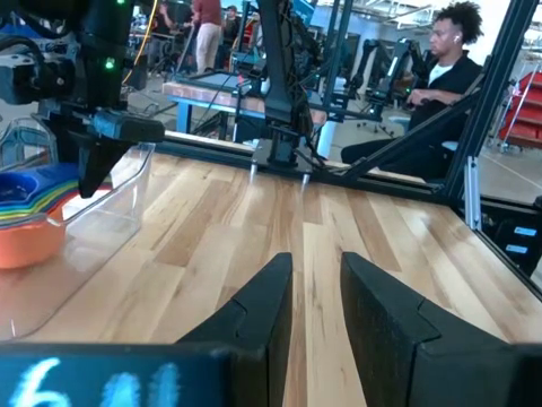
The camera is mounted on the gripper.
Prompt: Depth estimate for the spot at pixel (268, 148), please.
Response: The spot at pixel (268, 148) sits about 806 mm away.

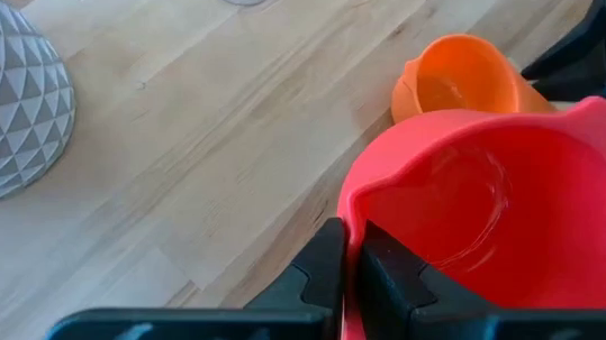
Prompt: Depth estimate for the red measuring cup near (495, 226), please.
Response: The red measuring cup near (495, 226) sits about 135 mm away.

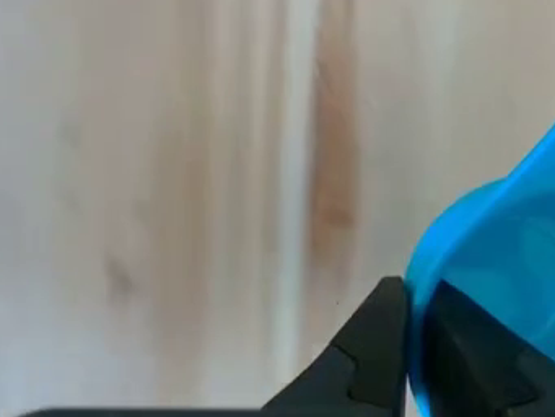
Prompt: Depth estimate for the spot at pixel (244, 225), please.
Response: The spot at pixel (244, 225) sits about 158 mm away.

